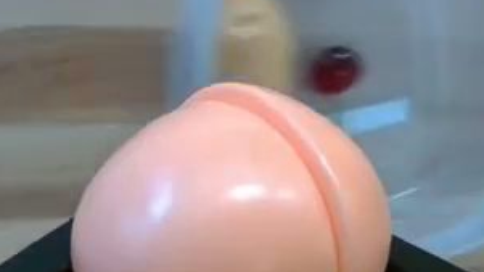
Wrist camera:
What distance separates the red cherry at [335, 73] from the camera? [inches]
9.7 inches
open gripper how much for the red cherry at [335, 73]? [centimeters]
2.3 centimeters
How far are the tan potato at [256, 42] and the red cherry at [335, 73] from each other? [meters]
0.060 meters
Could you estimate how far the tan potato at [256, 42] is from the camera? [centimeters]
20.4 centimeters
